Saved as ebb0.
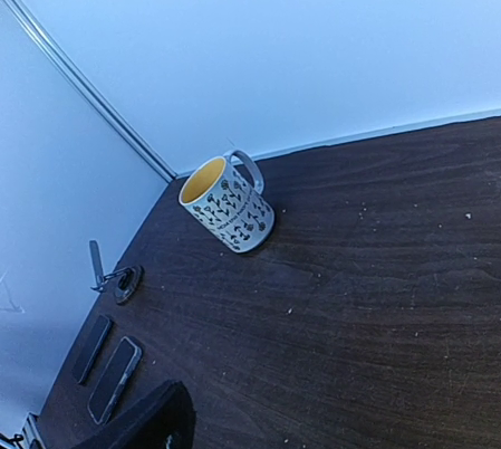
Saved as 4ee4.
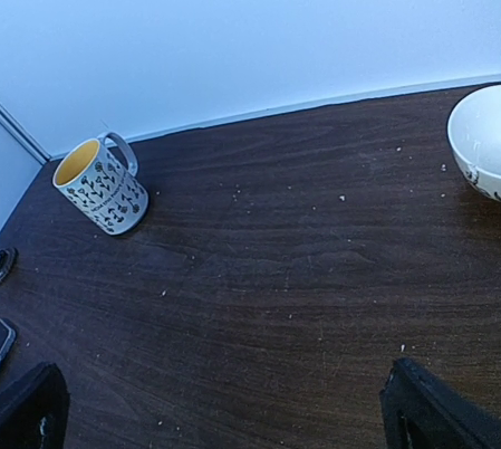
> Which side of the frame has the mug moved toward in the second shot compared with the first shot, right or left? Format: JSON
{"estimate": "left"}
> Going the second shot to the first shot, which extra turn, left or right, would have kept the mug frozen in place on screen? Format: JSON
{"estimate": "right"}
